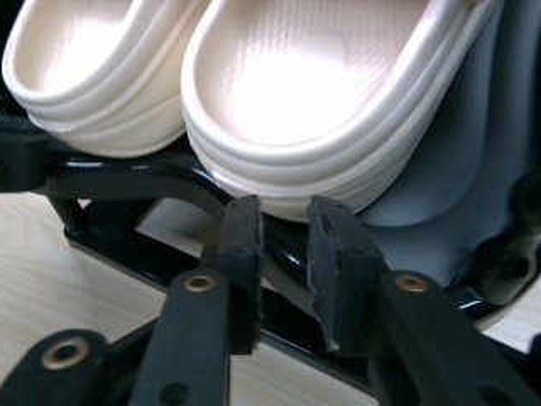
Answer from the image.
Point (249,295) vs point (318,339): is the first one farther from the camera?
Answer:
No
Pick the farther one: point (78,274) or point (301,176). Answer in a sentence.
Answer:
From the camera's viewpoint, the farther of point (78,274) and point (301,176) is point (78,274).
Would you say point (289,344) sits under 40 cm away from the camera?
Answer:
Yes
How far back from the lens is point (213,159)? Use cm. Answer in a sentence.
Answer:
The camera sees point (213,159) at a depth of 13.6 cm.
